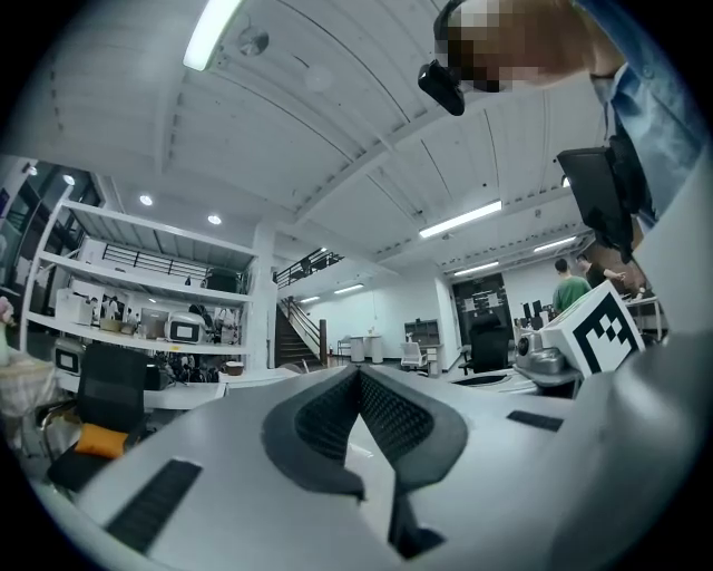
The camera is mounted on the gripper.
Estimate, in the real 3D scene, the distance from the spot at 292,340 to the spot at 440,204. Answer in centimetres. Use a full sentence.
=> The actual distance between the spot at 292,340 and the spot at 440,204 is close to 473.6 centimetres.
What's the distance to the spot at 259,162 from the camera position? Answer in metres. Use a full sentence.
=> The distance between the lens and the spot at 259,162 is 1.478 metres.
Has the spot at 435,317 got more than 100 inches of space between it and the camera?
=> yes
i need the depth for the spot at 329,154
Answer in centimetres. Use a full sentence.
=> The spot at 329,154 appears at a camera distance of 152.4 centimetres.
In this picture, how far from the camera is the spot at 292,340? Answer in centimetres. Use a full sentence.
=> From the lens, the spot at 292,340 is about 450.1 centimetres away.
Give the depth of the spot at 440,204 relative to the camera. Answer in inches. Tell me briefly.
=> The spot at 440,204 is at a depth of 89.2 inches.
